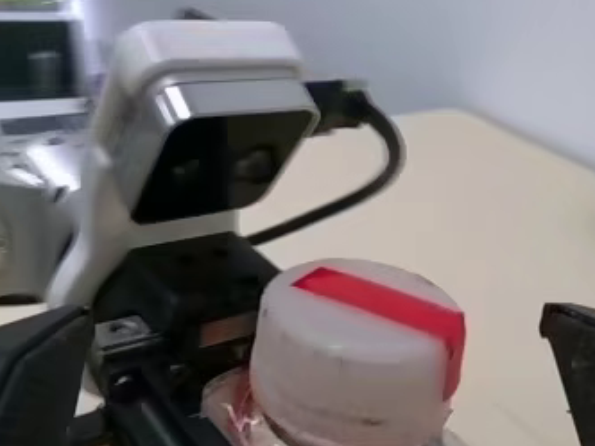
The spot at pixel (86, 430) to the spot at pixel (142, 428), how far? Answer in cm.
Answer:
roughly 3.7 cm
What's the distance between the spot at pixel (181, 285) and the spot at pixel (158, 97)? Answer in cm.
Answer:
roughly 5.3 cm
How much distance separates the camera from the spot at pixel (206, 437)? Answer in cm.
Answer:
roughly 15.7 cm
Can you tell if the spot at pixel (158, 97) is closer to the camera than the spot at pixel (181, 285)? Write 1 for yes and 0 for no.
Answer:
1
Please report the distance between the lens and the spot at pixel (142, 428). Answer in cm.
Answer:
roughly 16.8 cm
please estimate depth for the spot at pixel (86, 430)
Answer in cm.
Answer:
roughly 19.5 cm
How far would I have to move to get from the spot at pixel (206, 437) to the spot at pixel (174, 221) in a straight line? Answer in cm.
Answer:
roughly 6.9 cm
